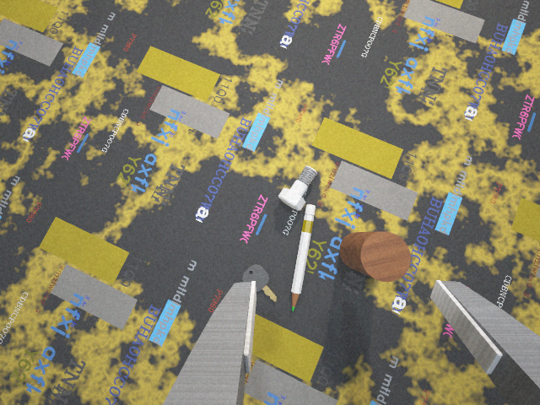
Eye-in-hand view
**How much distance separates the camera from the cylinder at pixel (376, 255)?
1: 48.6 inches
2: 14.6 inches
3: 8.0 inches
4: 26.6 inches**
3

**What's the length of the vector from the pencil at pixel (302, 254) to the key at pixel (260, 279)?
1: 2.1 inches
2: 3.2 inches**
1

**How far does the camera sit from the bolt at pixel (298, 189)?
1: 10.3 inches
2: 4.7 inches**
1

